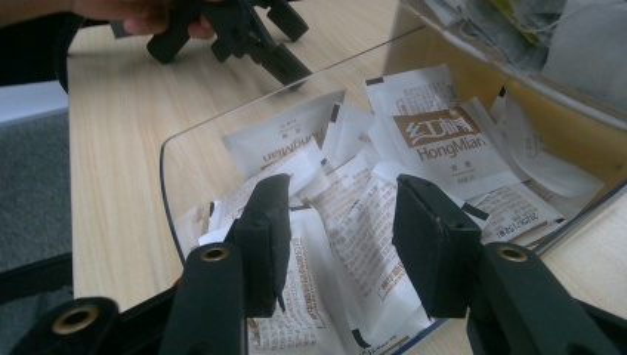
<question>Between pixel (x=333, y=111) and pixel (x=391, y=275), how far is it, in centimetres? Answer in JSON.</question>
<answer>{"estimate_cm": 9}</answer>
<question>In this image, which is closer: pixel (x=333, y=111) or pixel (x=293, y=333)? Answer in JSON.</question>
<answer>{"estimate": "pixel (x=293, y=333)"}</answer>
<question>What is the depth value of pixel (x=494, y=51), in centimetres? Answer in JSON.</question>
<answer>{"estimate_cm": 11}</answer>
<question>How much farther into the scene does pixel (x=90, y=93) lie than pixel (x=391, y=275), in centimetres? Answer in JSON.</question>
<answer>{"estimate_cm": 14}</answer>
